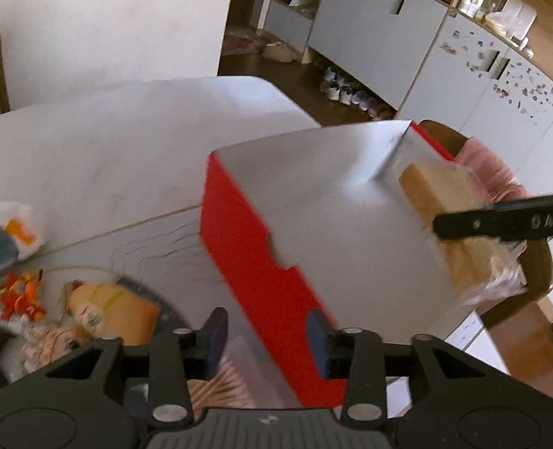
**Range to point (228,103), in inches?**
20.4

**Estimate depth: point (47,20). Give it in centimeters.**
73.7

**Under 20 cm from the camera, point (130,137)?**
No

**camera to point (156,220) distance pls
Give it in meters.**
0.334

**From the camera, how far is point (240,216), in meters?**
0.246

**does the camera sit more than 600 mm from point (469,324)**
No

